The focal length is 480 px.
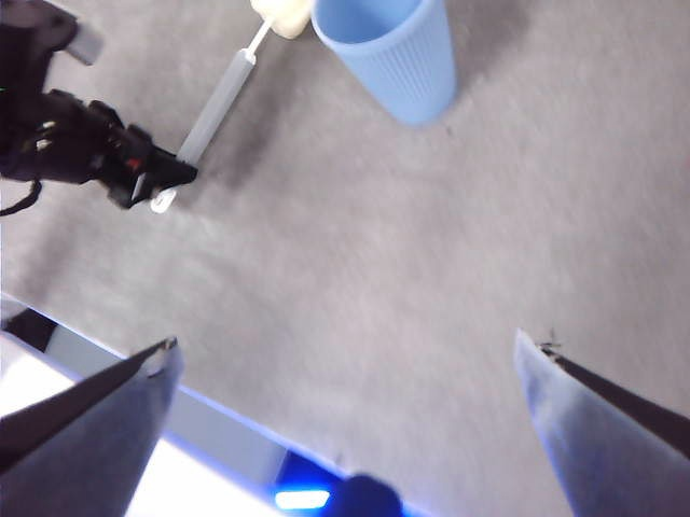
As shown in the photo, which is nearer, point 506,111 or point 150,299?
point 506,111

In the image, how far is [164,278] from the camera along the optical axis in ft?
1.425

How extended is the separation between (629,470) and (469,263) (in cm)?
24.8

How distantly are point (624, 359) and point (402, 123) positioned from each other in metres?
0.227

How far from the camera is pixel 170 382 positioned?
0.117 metres

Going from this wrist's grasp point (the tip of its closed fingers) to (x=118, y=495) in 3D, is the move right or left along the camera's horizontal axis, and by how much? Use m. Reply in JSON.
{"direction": "left", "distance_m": 0.047}

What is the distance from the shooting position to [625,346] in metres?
0.282

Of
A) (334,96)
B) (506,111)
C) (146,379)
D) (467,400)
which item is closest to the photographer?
(146,379)

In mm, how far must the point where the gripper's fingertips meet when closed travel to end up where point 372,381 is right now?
209

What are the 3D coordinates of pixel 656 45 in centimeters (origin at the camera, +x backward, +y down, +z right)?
(-32.4, -14.1, 20.1)

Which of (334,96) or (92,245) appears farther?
(92,245)

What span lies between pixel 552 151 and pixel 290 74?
0.243 meters

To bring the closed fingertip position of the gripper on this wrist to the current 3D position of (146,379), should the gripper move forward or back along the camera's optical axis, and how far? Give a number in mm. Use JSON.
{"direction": "back", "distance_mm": 29}

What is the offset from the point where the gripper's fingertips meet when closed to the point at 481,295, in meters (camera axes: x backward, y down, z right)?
(-0.189, 0.000, 0.085)

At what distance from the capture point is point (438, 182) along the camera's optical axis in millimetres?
357

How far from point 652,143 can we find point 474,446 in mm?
219

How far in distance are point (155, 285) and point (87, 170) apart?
12.0 centimetres

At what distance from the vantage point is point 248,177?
431 millimetres

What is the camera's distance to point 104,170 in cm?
37.2

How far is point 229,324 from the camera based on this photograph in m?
0.393

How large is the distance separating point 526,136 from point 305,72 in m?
0.208

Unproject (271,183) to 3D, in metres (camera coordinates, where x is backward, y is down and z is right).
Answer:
(-0.419, -0.063, -0.071)

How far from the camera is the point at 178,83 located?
1.652 ft

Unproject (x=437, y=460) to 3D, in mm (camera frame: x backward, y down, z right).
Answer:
(-303, 127, 52)

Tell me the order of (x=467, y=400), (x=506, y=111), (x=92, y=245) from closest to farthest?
(x=467, y=400)
(x=506, y=111)
(x=92, y=245)

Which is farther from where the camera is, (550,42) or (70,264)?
(70,264)

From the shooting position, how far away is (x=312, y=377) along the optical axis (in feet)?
1.156
